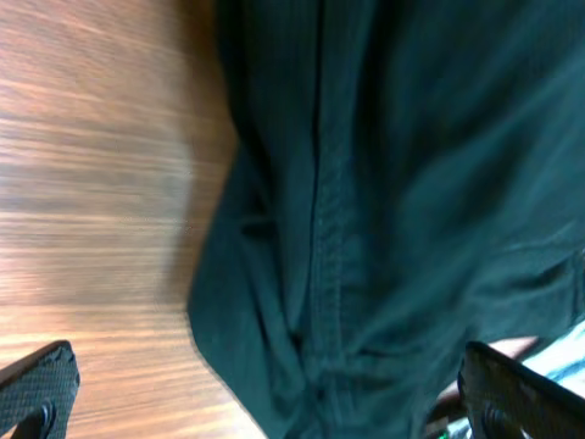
Operator: How far from the camera would you say the spot at pixel (243,337) is?
(A) 6 inches
(B) 21 inches
(C) 12 inches
(D) 38 inches
Robot: (A) 6 inches
Operator: Distance, the spot at pixel (109,156) to the spot at pixel (243,337)?
(A) 4 inches
(B) 6 inches
(C) 9 inches
Robot: (A) 4 inches
Operator: I want to know how far the spot at pixel (271,224) is from the camera.
(A) 5 inches
(B) 9 inches
(C) 25 inches
(D) 15 inches
Robot: (A) 5 inches
Operator: Camera-wise, the spot at pixel (369,146) or the spot at pixel (318,24), which is closer?
(A) the spot at pixel (318,24)
(B) the spot at pixel (369,146)
Robot: (A) the spot at pixel (318,24)
Operator: How far off is the spot at pixel (318,24) from the spot at pixel (31,343)?
(A) 5 inches
(B) 2 inches
(C) 3 inches
(D) 1 inch
Robot: (A) 5 inches
Operator: Give the depth of the spot at pixel (31,343) relative to the camera.
(A) 5 inches
(B) 8 inches
Robot: (A) 5 inches
